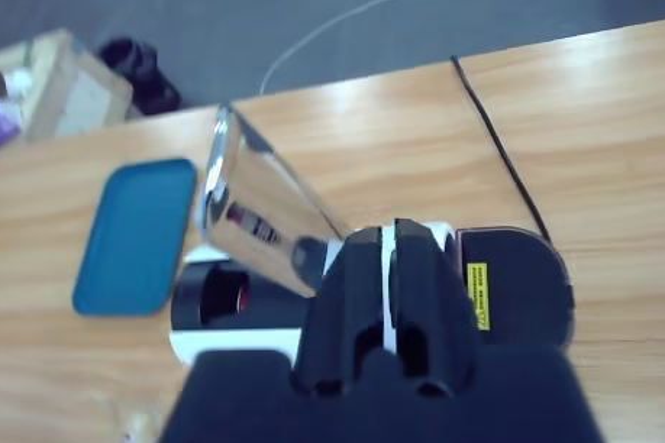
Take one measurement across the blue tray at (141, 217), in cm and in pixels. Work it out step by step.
True span ≈ 24.0 cm
Edge pixels: (115, 314), (158, 161)
Span in the image = √((158 - 115)² + (314 - 161)²) = 159 px
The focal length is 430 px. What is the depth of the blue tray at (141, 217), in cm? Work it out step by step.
Depth = focal length · true span / span in the image = 430 · 24.0 / 159 = 64.9 cm
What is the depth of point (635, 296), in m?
0.409
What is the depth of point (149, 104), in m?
1.768
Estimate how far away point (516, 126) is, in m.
0.509
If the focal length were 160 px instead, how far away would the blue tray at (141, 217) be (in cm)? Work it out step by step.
Depth = focal length · true span / span in the image = 160 · 24.0 / 159 = 24.2 cm
